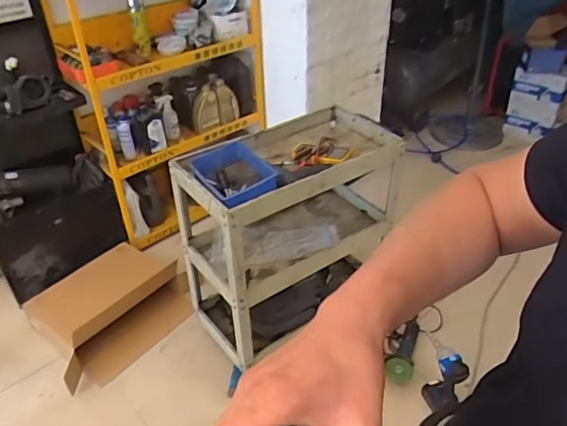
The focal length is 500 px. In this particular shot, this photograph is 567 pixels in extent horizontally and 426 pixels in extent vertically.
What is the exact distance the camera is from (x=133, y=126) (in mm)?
2155

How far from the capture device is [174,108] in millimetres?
2314

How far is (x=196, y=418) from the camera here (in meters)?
1.605

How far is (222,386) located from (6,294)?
1103 millimetres

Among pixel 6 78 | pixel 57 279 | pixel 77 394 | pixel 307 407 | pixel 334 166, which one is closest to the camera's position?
pixel 307 407

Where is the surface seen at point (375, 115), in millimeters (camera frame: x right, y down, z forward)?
(523, -551, 2812)

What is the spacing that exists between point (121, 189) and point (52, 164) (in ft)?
0.972

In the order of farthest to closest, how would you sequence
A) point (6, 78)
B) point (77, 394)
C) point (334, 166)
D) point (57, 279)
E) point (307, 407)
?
1. point (57, 279)
2. point (6, 78)
3. point (77, 394)
4. point (334, 166)
5. point (307, 407)

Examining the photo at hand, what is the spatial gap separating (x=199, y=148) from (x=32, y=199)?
2.483 ft

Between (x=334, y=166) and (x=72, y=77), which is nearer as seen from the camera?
(x=334, y=166)

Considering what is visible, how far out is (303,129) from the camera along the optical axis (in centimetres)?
178.4

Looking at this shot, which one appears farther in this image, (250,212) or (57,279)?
(57,279)

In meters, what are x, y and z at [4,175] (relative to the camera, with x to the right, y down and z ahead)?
(-1.085, -0.147, 1.928)

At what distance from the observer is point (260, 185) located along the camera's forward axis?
133.6 centimetres

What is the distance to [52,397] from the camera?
1.713 m

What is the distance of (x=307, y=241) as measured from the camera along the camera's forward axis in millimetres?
1764

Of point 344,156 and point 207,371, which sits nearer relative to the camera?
point 344,156

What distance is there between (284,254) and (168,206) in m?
0.969

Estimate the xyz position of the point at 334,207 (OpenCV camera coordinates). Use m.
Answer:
(0.194, -0.020, 1.894)

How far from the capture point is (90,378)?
1.723m

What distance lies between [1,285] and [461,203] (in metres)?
2.255

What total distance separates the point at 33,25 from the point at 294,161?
1.137 meters

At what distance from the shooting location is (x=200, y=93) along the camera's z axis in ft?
7.465
